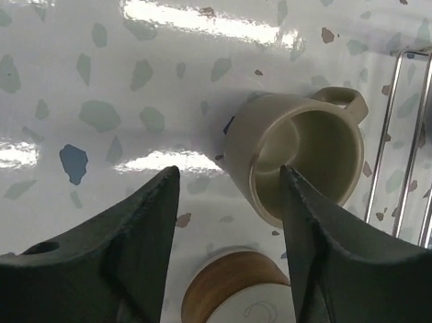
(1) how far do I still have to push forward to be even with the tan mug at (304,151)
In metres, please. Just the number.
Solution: 0.044
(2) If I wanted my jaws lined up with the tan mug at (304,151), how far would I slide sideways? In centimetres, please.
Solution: right: 4.1
